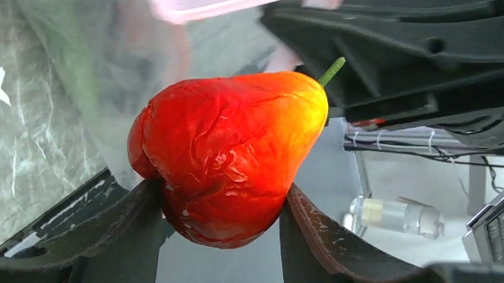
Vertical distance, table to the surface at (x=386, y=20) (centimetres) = 30.9
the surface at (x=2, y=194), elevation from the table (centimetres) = 0.0
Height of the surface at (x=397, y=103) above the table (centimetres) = 30.5
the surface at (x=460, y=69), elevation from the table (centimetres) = 33.6
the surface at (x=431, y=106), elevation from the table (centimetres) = 32.2
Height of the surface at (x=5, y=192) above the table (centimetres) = 0.0
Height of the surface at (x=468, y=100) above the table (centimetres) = 33.7
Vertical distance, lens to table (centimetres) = 36.9
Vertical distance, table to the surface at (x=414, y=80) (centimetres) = 31.5
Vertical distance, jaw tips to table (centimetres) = 27.0
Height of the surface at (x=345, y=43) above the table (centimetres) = 29.0
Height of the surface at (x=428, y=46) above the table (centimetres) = 32.5
